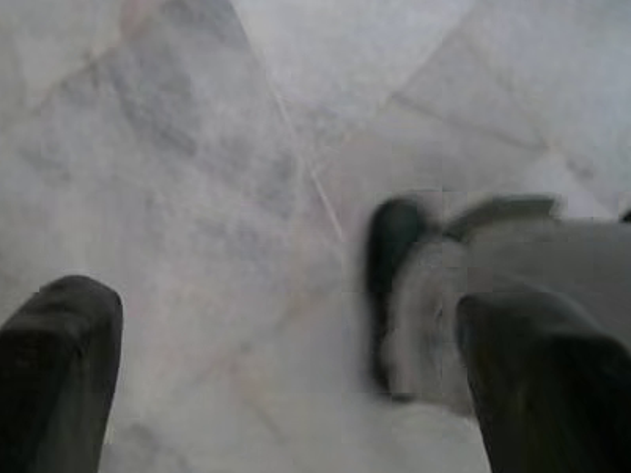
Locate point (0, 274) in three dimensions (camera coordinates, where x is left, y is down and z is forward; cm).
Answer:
(31.5, 3.7, 60.8)

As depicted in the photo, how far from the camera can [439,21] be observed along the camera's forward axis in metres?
0.594

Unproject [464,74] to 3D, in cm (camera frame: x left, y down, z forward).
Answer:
(-13.3, -14.6, 60.0)

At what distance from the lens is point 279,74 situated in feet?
1.946

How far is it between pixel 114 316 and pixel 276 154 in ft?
1.698

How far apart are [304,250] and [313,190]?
0.189 feet

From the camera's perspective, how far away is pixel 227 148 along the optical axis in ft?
1.965

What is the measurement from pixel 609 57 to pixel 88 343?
627 millimetres

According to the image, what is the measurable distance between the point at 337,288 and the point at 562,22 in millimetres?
311

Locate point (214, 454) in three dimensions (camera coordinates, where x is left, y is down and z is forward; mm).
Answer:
(103, 225, 638)

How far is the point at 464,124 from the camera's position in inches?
23.79

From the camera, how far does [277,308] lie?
620 millimetres

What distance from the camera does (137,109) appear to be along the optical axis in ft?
1.943

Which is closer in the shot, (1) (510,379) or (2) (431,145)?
(1) (510,379)

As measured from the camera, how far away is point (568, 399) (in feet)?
0.232

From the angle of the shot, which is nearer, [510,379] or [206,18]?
[510,379]

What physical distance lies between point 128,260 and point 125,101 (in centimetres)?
15.2

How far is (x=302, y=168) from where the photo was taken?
1.980 ft

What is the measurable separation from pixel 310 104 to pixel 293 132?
30mm

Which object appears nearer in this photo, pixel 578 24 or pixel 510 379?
pixel 510 379

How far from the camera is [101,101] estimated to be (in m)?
0.591
